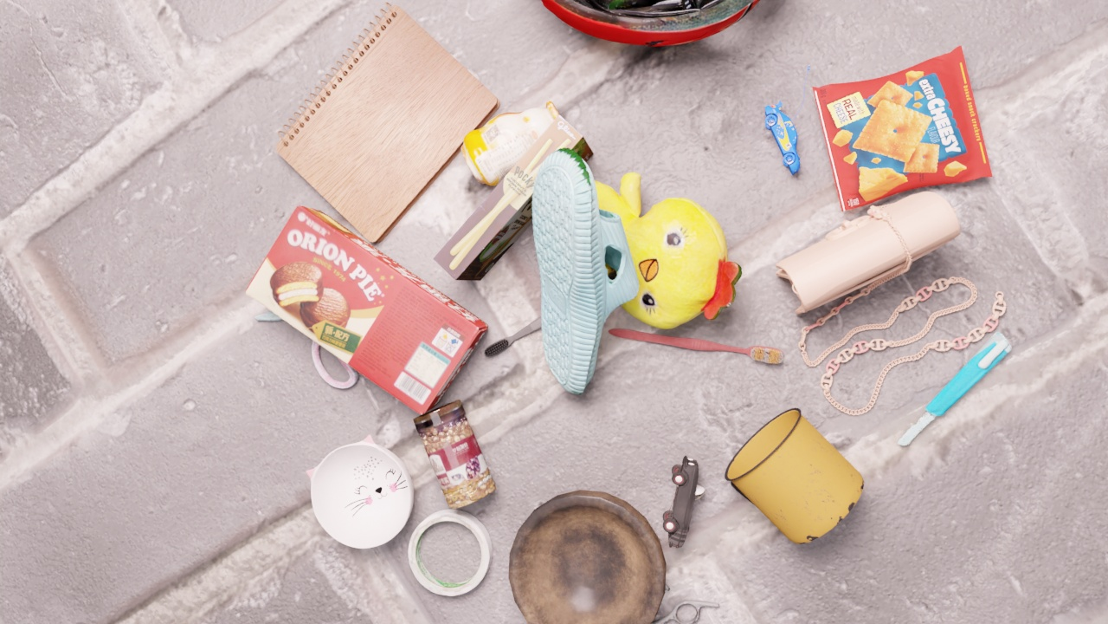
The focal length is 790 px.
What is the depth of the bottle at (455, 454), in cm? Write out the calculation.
Endpoints: (436, 408), (474, 502)
Physical size ~ 11.0 cm
Apparent size = sqrt((474 - 436)**2 + (502 - 408)**2) = 101 px
Depth = focal length * physical size / apparent size = 790 * 11.0 / 101 = 86.0 cm
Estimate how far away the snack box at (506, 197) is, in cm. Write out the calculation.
Endpoints: (576, 129), (452, 277)
Physical size ~ 19.8 cm
Apparent size = sqrt((576 - 452)**2 + (277 - 129)**2) = 193 px
Depth = focal length * physical size / apparent size = 790 * 19.8 / 193 = 81.0 cm
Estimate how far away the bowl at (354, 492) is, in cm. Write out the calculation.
Endpoints: (367, 436), (367, 549)
Physical size ~ 12.5 cm
Apparent size = 549 - 436 = 113 px
Depth = focal length * physical size / apparent size = 790 * 12.5 / 113 = 87.4 cm
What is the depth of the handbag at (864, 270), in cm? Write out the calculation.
Endpoints: (826, 400), (1004, 294)
Physical size ~ 19.7 cm
Apparent size = sqrt((1004 - 826)**2 + (400 - 294)**2) = 207 px
Depth = focal length * physical size / apparent size = 790 * 19.7 / 207 = 75.2 cm
